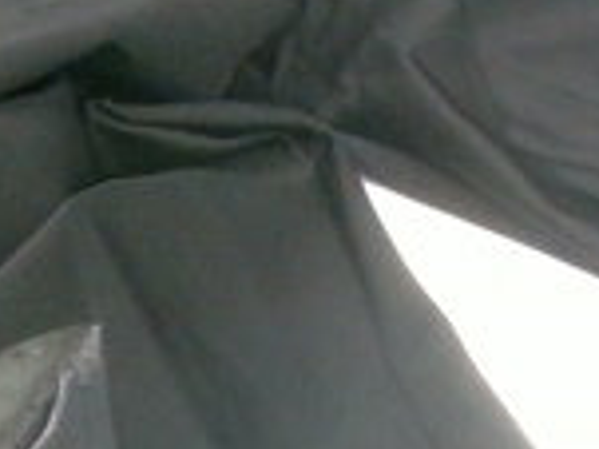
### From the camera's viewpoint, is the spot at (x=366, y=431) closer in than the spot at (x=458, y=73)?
yes

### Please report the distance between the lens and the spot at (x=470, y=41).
~0.239 meters

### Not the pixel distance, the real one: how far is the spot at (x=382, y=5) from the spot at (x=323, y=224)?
~0.081 meters

